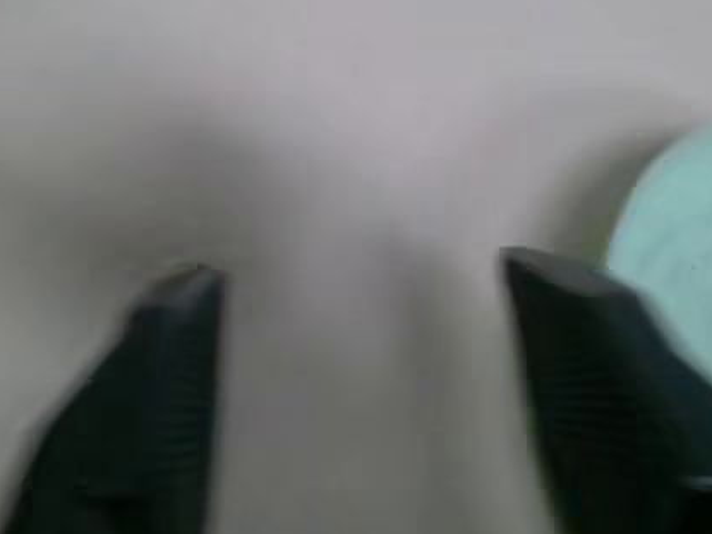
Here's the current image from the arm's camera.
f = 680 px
From the camera, how far is the surface at (333,198)? -> 15.4 cm
Which is further into the scene, the surface at (14,284) or the surface at (265,244)? -> The surface at (265,244)
How much larger is the depth of the surface at (517,224) than that of the surface at (704,376)? -> 9.8 cm
the surface at (6,38) further from lens than the surface at (237,64) -> Nope
